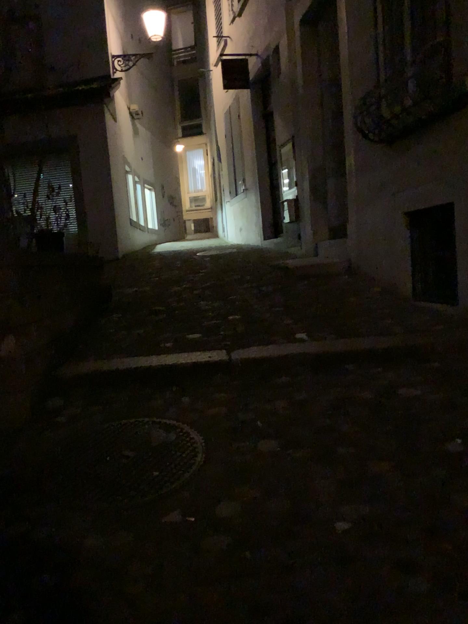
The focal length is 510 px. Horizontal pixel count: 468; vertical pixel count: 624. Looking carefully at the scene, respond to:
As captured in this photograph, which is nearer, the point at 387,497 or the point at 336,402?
the point at 387,497

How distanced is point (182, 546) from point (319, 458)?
74cm

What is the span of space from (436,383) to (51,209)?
3382 millimetres

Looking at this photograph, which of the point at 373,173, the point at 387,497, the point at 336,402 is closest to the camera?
the point at 387,497

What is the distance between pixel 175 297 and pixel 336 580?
3.36 metres

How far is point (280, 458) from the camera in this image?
7.24 feet

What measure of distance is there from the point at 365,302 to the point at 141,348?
1925mm

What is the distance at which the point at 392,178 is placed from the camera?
4.39m

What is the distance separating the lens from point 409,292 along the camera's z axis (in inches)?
177

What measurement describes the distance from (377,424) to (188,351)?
1387 millimetres

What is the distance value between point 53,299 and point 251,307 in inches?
67.6

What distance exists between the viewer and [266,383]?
2941 millimetres

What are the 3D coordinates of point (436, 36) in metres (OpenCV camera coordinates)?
(1.36, -1.79, 3.44)

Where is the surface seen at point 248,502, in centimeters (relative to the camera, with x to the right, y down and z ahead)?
(6, 74, 192)

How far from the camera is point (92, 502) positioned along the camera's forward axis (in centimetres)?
196

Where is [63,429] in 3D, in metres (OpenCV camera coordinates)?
(-0.83, 0.61, 2.53)

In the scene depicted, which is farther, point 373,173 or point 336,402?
point 373,173

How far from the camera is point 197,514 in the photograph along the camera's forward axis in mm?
1869

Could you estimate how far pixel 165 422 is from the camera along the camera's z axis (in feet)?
8.43

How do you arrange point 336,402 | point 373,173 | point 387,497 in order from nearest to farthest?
1. point 387,497
2. point 336,402
3. point 373,173

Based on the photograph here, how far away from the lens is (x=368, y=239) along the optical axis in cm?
491

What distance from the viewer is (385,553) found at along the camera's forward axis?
168cm
